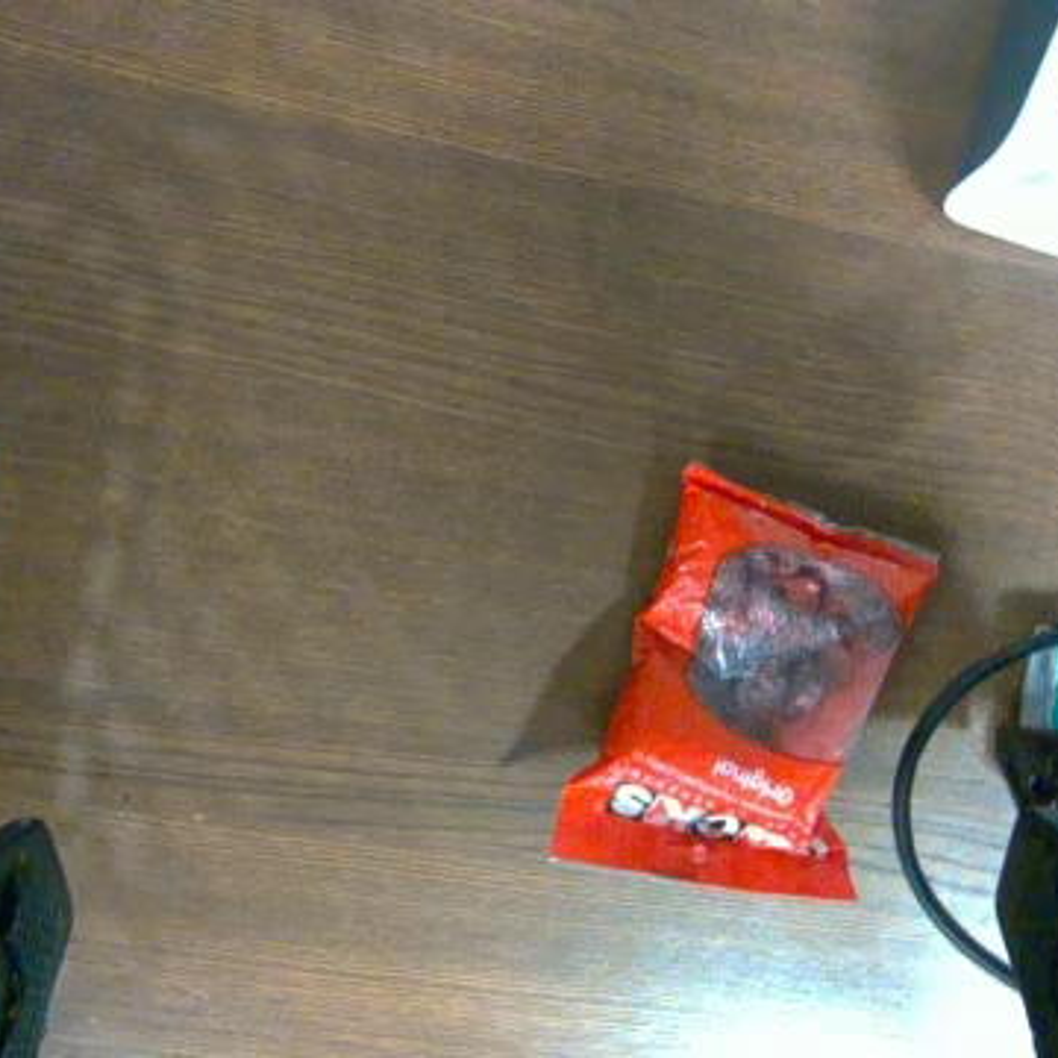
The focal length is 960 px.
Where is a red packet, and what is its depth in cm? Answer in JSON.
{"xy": [789, 592], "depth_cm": 37.0}
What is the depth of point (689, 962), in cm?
40.4
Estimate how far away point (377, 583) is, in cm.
38.5
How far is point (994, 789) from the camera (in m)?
0.414
